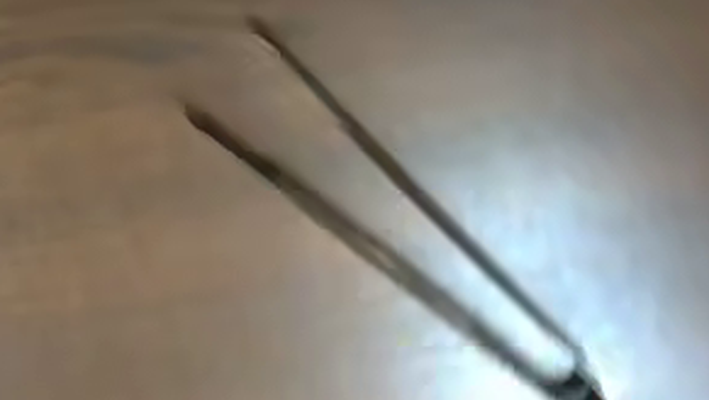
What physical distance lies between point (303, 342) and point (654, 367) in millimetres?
157

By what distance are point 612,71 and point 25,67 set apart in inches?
8.74

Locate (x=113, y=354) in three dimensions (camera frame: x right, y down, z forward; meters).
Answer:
(-0.105, 0.067, 0.334)

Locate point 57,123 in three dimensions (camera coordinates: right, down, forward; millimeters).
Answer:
(-114, -29, 289)

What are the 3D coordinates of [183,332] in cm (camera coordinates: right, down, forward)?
(-7.4, 5.7, 33.5)

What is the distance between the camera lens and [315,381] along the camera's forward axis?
355 mm

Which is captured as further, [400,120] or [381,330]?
[381,330]

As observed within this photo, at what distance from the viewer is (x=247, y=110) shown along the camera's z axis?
0.299 m

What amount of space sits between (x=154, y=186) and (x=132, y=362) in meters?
0.084

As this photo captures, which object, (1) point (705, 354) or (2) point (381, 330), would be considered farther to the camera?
(1) point (705, 354)

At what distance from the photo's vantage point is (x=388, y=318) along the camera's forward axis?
346mm

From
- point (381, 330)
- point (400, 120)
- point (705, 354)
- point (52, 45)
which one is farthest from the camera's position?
point (705, 354)

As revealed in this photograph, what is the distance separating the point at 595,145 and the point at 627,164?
0.054 feet

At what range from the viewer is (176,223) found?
313 millimetres

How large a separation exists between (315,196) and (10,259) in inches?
5.01

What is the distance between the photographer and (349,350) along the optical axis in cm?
35.0

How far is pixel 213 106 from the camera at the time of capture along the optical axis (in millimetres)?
296

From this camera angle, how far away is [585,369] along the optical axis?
0.373 meters

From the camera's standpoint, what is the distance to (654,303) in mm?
363

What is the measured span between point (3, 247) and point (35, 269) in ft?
0.052

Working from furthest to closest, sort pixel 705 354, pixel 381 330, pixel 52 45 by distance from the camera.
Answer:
pixel 705 354, pixel 381 330, pixel 52 45

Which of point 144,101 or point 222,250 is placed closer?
point 144,101

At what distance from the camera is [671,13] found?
0.309 meters
